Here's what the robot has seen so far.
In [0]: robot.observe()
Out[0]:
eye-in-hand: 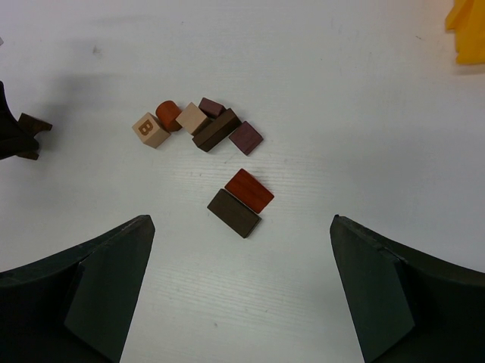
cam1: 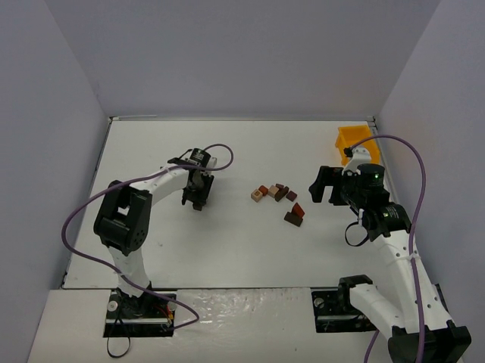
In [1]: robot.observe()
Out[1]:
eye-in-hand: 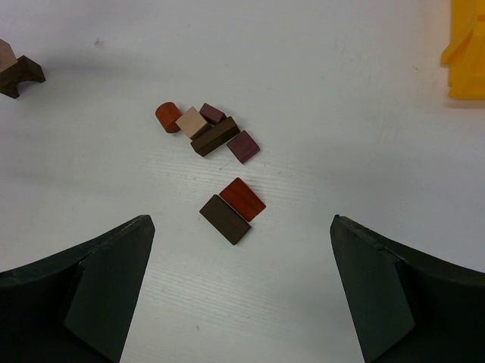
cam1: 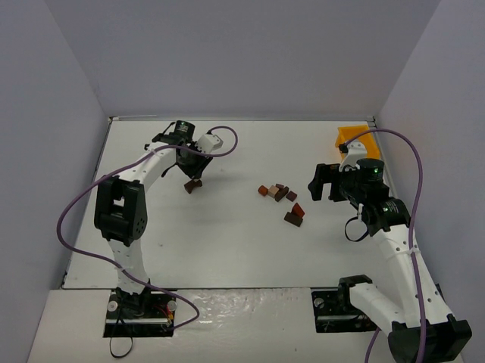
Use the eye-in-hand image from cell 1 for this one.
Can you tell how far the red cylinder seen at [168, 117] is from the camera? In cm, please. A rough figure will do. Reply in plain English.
That's 37 cm.

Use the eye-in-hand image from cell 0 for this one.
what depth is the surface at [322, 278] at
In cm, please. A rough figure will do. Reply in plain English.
The depth is 33 cm.

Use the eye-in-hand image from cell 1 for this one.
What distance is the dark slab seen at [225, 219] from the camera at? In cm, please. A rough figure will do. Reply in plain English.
I'd estimate 35 cm.

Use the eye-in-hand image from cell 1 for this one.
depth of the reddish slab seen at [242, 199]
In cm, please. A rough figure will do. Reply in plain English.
Depth: 35 cm.

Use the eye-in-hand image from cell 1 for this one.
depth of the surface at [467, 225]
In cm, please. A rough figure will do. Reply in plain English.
The surface at [467, 225] sits about 32 cm away.

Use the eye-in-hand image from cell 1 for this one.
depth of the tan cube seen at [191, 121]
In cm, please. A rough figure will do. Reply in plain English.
About 36 cm from the camera.

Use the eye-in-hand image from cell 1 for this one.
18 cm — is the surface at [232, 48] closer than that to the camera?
no

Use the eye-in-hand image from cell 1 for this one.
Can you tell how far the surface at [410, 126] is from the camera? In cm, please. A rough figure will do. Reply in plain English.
It's 34 cm away.

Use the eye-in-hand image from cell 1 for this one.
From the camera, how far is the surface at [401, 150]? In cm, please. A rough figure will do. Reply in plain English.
I'd estimate 34 cm.

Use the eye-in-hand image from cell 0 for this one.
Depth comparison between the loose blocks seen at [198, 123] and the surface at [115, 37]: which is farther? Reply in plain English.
Probably the surface at [115, 37].

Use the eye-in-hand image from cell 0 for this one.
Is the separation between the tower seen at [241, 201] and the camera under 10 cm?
no

